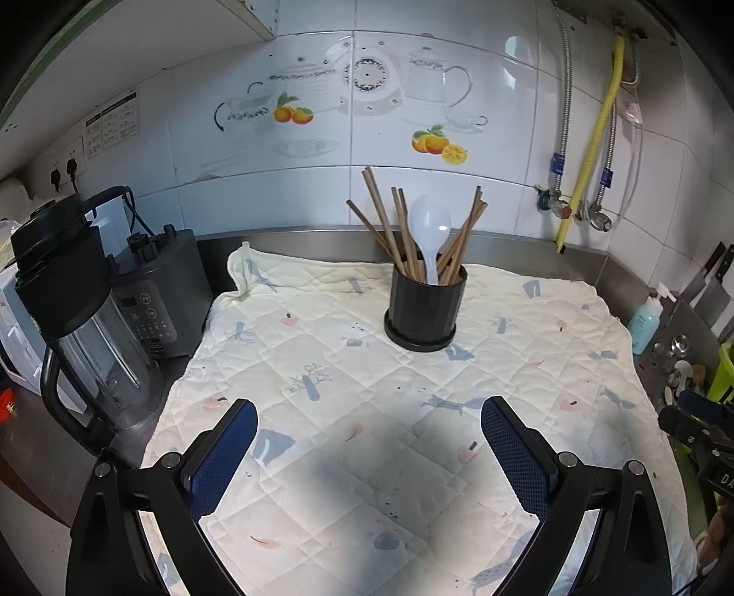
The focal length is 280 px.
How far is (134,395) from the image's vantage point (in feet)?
0.885

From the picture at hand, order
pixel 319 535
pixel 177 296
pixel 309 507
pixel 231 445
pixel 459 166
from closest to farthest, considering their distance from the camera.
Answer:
pixel 231 445
pixel 319 535
pixel 309 507
pixel 177 296
pixel 459 166

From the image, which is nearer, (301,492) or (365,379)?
(301,492)

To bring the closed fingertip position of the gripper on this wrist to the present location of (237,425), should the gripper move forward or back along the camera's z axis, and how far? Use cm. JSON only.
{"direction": "back", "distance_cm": 3.9}

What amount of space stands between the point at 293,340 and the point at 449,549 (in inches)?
13.25

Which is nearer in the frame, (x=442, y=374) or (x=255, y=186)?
(x=442, y=374)

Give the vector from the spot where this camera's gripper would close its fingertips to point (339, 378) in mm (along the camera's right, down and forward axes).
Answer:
(-36, 42, 224)

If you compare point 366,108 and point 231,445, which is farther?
point 366,108

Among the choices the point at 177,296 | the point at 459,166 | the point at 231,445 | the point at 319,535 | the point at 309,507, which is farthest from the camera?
the point at 459,166

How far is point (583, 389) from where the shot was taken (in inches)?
13.10

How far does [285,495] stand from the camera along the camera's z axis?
232 mm

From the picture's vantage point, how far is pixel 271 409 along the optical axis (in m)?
0.312

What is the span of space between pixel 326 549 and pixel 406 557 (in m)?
0.073

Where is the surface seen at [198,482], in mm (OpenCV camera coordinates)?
(-49, 47, 60)

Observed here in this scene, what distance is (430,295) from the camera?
1.128ft

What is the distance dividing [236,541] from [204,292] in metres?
0.381

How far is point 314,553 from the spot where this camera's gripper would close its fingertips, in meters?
0.194

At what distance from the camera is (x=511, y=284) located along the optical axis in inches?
19.93

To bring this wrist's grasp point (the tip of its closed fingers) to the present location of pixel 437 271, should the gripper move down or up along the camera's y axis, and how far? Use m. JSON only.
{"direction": "up", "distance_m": 0.103}

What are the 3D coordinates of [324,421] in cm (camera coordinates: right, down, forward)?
(-4.9, 11.7, 30.5)

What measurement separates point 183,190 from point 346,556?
1.950 ft

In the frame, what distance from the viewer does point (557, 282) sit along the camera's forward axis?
1.691 feet

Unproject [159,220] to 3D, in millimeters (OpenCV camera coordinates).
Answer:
(-416, -196, 428)

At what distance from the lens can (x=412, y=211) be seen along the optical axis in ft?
1.294

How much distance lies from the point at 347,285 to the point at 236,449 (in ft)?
1.415

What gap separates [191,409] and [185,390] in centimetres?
3.5

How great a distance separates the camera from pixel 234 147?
37.1cm
